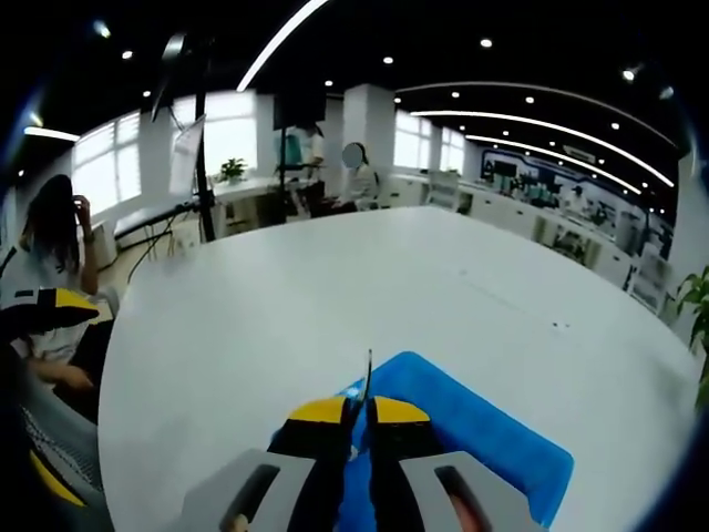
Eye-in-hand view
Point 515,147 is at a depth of 394.8 cm.
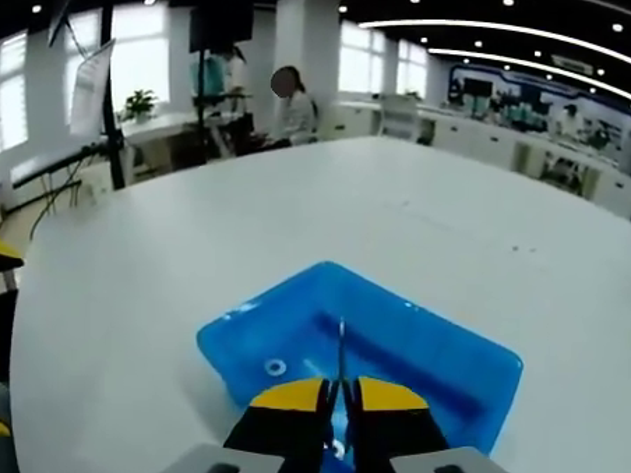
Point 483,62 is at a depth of 437.7 cm.
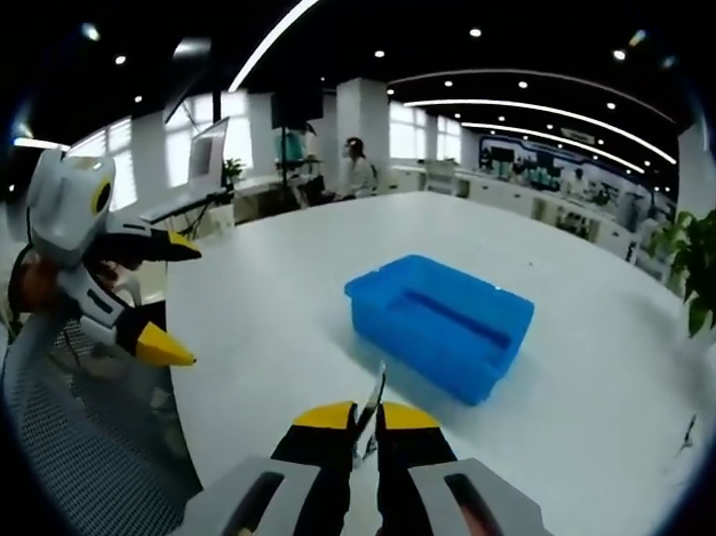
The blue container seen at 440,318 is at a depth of 26.6 cm.
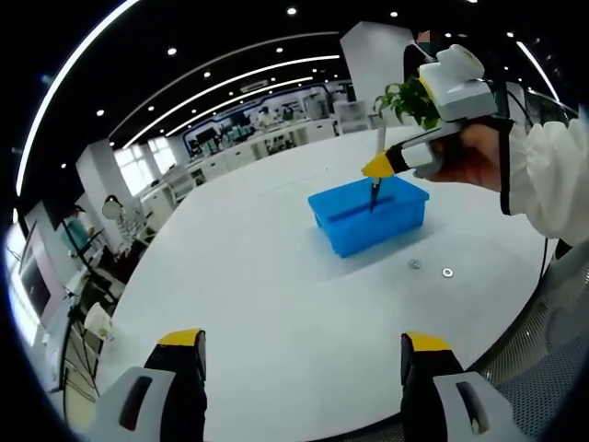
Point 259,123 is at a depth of 461.9 cm.
